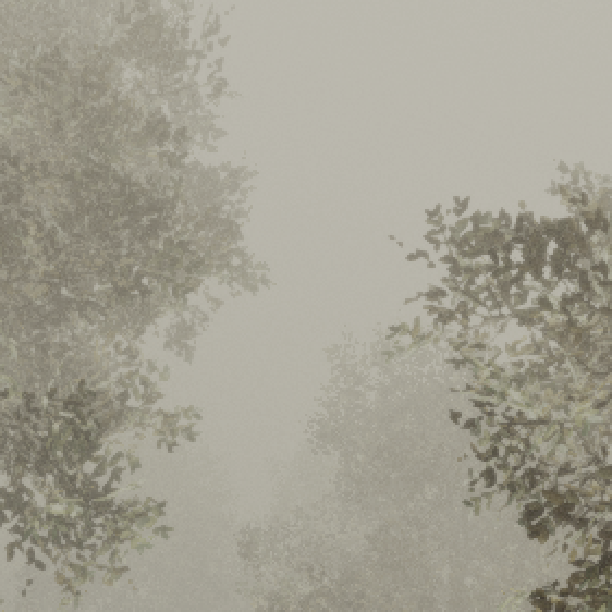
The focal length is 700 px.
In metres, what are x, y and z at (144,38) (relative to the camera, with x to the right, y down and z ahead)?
(-2.35, -3.79, 9.75)

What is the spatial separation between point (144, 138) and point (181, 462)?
3383cm

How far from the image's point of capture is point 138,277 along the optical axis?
8.83 m

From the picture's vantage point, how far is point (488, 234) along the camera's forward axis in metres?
6.08

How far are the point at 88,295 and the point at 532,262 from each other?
5.45 m

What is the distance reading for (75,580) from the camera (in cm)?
946

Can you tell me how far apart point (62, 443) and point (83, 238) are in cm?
262

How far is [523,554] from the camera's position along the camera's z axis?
19.0 meters

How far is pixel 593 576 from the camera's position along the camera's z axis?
15.9 ft

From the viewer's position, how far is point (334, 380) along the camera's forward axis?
23341 millimetres

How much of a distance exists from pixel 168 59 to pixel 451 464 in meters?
12.3

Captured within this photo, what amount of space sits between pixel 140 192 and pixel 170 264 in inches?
38.6

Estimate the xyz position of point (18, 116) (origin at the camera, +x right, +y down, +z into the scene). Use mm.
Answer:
(-3775, -2464, 8659)

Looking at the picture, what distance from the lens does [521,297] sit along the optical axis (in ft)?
21.7

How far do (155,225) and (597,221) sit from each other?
18.1 ft

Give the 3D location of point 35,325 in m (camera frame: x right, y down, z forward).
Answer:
(-4.38, 0.31, 10.64)
